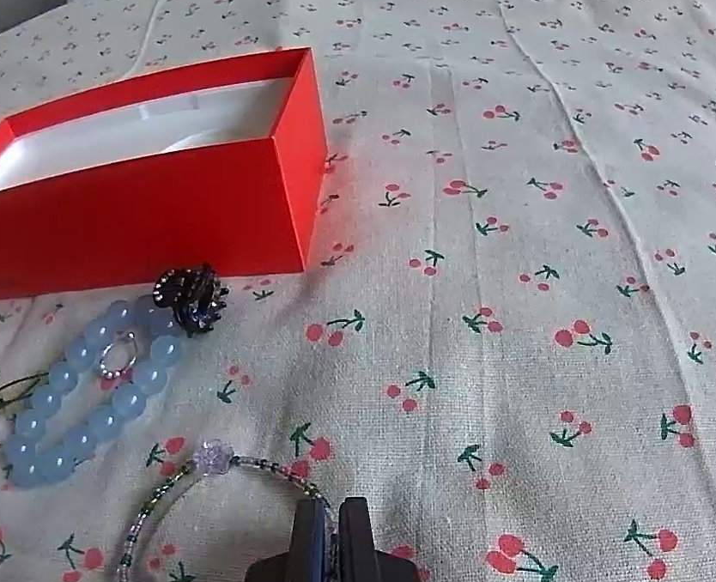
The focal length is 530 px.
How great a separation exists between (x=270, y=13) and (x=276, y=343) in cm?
32.2

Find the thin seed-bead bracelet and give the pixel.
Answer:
(158, 529)

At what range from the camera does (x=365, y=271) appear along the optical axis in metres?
0.185

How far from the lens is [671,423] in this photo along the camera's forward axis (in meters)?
0.133

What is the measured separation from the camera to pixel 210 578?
0.368 ft

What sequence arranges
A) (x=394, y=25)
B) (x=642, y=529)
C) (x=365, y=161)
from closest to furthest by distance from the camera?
(x=642, y=529), (x=365, y=161), (x=394, y=25)

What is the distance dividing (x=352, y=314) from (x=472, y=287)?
41 millimetres

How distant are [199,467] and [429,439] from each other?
66 millimetres

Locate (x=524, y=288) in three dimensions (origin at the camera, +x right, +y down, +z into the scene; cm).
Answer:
(5.6, -0.2, 17.4)

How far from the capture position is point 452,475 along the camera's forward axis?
0.130m

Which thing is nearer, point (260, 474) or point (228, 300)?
point (260, 474)

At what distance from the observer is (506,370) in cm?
15.1

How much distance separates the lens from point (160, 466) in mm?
143

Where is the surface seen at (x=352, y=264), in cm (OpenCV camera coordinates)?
(-0.2, -0.9, 18.9)

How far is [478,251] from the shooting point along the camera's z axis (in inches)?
7.41

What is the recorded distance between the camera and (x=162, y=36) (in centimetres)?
40.1

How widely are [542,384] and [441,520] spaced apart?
0.171 ft

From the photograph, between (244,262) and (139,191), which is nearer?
(139,191)
